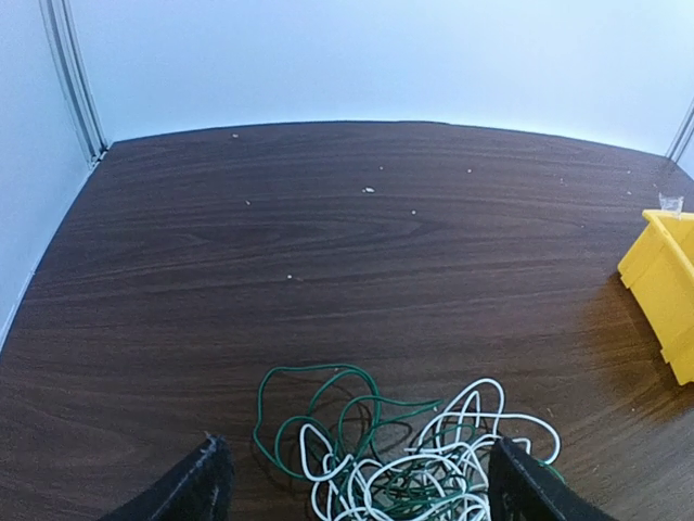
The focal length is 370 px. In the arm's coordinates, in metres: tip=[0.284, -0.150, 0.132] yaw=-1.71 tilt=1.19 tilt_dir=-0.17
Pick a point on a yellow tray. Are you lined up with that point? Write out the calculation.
Yellow tray: pixel (656, 268)
Spot straight below the gripper: (342, 507)
Gap right in the picture ≈ 0.288 m
Gap up in the picture ≈ 0.163 m
Picture right, in the arm's axes = (cos(yaw), sin(yaw)) = (cos(-1.71), sin(-1.71)) = (-0.139, -0.990)
Picture up, in the arm's axes = (-sin(yaw), cos(yaw)) = (0.990, -0.139)
Move = gap right × picture right + gap up × picture up = 0.288 × (-0.139, -0.990) + 0.163 × (0.990, -0.139) = (0.121, -0.308) m
Target = tip + move = (0.284, -0.150) + (0.121, -0.308) = (0.405, -0.458) m
Distance to move = √(0.121² + (-0.308)²) = 0.331 m
Lined up (within 0.02 m)? 0.331 ≥ 0.02, so no
